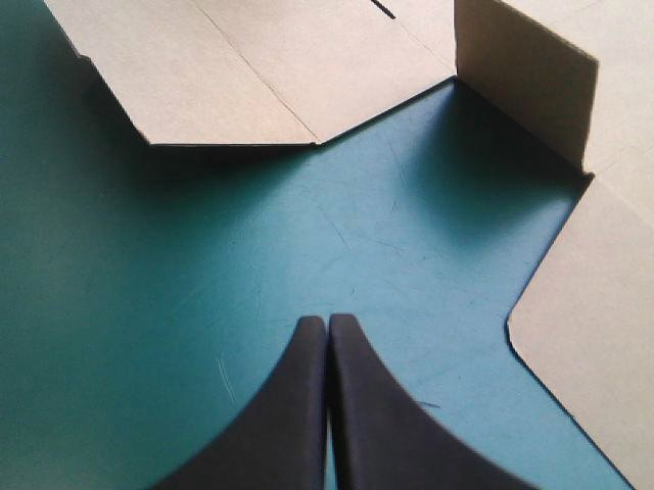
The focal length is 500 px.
Operator: Camera distance of the spot at <360, 371>? In centimeters, please.
Robot: 9.0 cm.
Operator: Report the depth value at the spot at <483, 128>. In centimeters, please.
Robot: 29.1 cm.
Operator: Would the spot at <250, 15> be more than 20 cm from the camera in this shot?
Robot: Yes.
Operator: What's the depth of the spot at <626, 46> in this frame? In centimeters, please.
Robot: 33.0 cm.
Operator: how far is the spot at <242, 251> from the spot at <360, 371> in real life
In centimeters, please.
Robot: 16.0 cm.
Operator: Give me the depth of the spot at <562, 276>. In centimeters, please.
Robot: 24.4 cm.
Operator: Distance of the spot at <250, 15> relative to the spot at <188, 136>? In centimeters, please.
Robot: 13.5 cm.
Operator: Compute the depth of the spot at <188, 136> in camera coordinates. In centimeters, please.
Robot: 23.4 cm.
